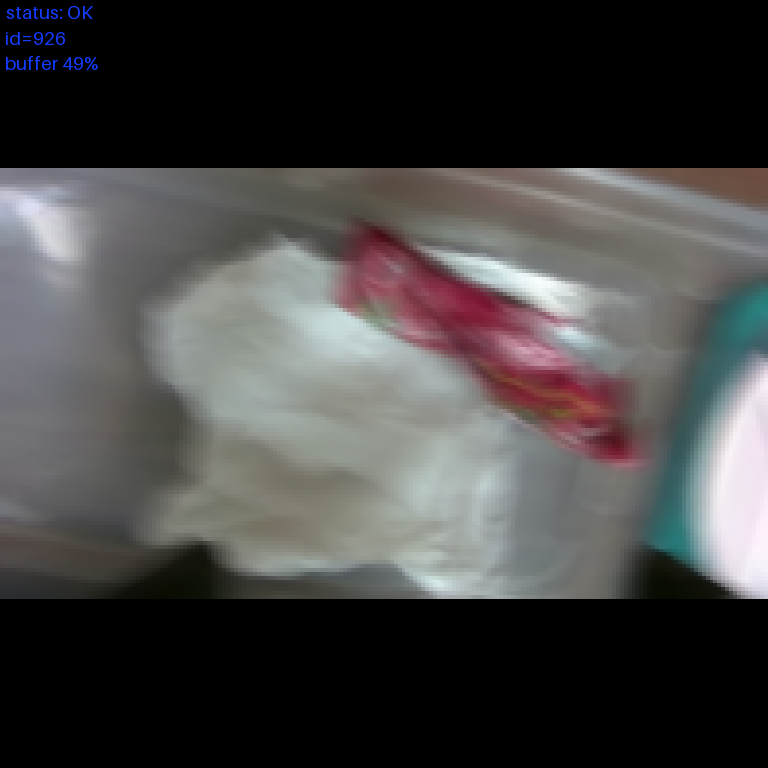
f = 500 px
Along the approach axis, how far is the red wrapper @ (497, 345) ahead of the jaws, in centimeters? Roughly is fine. 12
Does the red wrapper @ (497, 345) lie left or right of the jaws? right
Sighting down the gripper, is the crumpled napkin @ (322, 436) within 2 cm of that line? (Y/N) N
